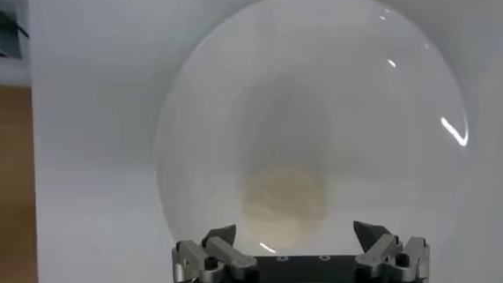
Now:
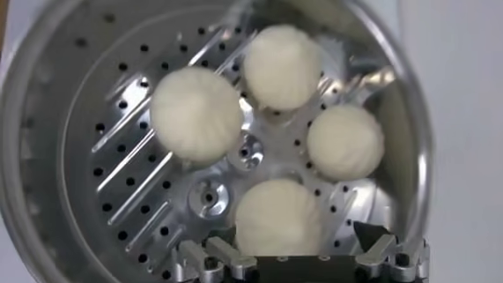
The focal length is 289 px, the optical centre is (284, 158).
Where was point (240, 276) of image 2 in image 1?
moved
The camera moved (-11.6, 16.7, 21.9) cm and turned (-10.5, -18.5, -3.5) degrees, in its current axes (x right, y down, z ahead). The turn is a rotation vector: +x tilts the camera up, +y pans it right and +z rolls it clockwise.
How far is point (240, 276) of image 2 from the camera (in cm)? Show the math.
In image 1: it moved, so can't triangulate
Depth by eye ~ 13.9 cm
